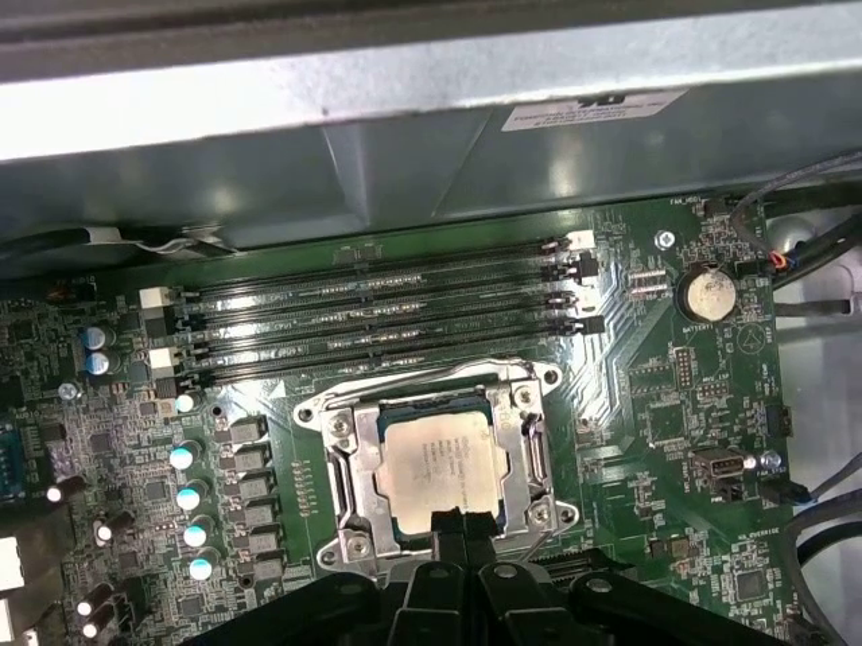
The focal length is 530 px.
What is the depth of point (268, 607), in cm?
9.6
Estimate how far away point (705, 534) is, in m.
0.218
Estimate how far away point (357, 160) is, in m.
0.112
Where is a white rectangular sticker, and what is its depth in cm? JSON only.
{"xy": [570, 117], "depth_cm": 9.7}
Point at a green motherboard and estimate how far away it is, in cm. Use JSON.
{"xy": [668, 390], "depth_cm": 21.3}
